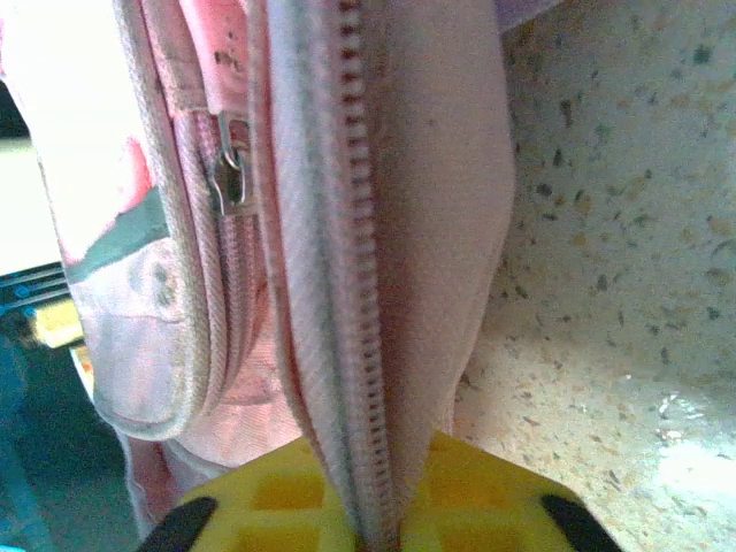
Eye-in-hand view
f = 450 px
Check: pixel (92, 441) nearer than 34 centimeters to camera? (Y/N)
N
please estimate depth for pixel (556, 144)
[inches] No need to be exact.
Roughly 3 inches from the viewpoint.
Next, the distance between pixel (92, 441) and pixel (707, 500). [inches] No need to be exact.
That's roughly 33 inches.
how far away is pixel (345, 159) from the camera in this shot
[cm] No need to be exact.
5 centimeters from the camera.
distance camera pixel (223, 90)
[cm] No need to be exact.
I'd say 8 centimeters.
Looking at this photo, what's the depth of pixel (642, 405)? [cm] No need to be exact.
Its depth is about 9 centimeters.
